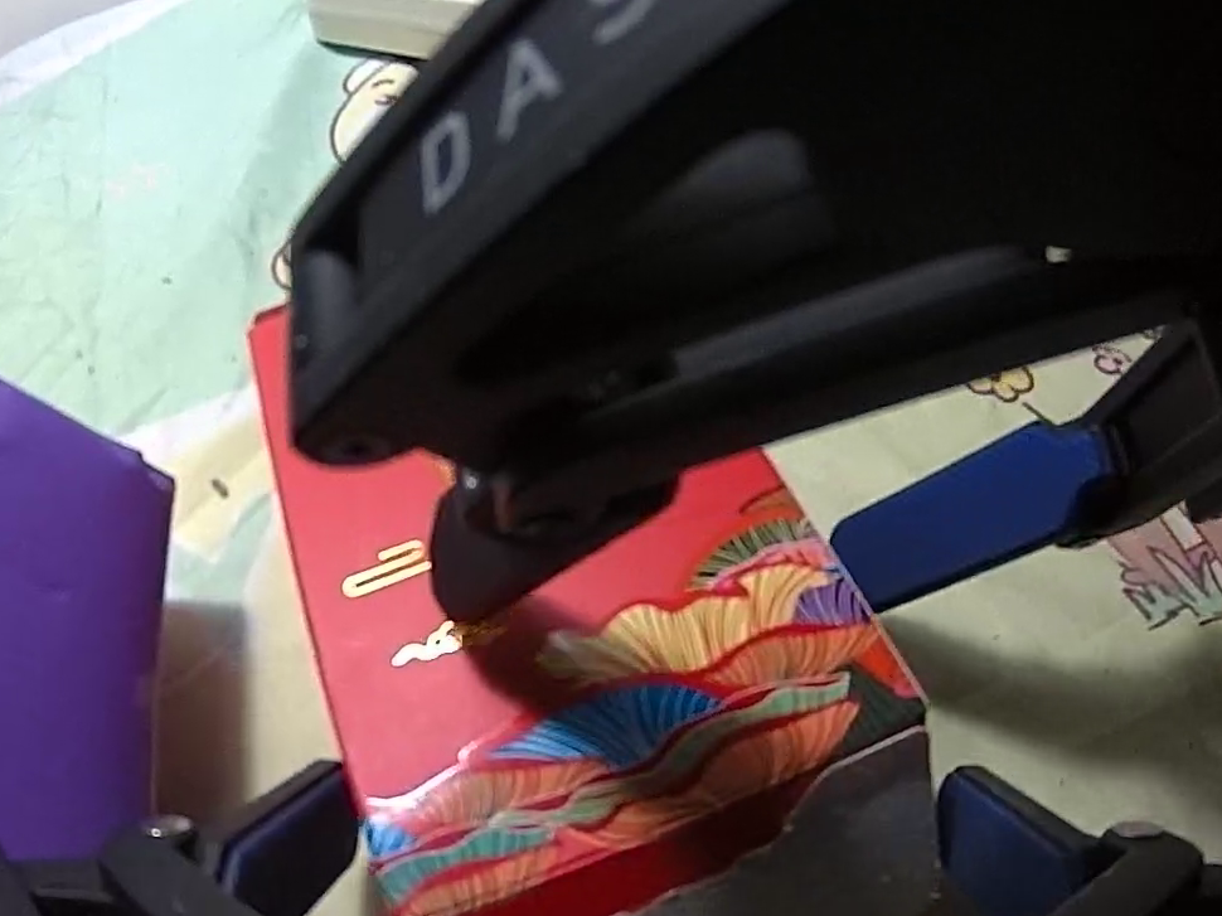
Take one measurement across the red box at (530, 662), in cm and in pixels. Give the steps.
True size: about 6.9 cm
Endpoints: (330, 711), (851, 585)
Apparent size = sqrt((851 - 330)^2 + (711 - 585)^2) = 536 px
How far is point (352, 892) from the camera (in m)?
0.146
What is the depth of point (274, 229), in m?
0.256
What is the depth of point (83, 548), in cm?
13.4
